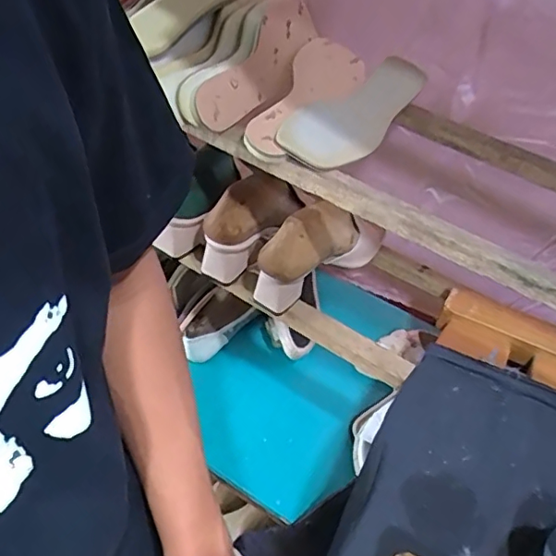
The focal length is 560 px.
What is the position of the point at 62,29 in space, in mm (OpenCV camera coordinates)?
(-100, -115, 257)

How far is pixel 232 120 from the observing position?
58.1cm

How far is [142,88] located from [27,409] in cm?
21.3

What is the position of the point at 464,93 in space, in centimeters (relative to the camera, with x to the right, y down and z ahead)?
(29.3, -29.0, 87.3)

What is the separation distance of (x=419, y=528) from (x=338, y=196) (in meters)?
0.32

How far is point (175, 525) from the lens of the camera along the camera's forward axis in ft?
1.45

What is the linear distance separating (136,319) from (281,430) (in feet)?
1.59

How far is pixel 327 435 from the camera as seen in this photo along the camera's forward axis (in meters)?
0.85

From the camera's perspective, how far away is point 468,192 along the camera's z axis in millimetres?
963

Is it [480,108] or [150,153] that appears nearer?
[150,153]

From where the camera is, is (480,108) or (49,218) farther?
(480,108)

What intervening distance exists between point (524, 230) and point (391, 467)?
591mm

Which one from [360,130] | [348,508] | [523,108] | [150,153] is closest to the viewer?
[150,153]

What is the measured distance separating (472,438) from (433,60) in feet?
1.91

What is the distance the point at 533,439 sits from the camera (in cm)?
57.5

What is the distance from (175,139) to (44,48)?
188 mm

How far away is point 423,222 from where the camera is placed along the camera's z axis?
0.52 meters

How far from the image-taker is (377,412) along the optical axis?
80.7cm

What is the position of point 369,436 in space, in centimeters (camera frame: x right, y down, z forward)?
(13.0, 22.4, 78.4)

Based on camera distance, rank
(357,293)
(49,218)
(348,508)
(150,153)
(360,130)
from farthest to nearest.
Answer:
(357,293) > (360,130) > (348,508) > (150,153) > (49,218)

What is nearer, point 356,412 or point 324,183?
point 324,183

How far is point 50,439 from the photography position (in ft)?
0.92

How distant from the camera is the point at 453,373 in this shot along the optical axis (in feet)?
2.07
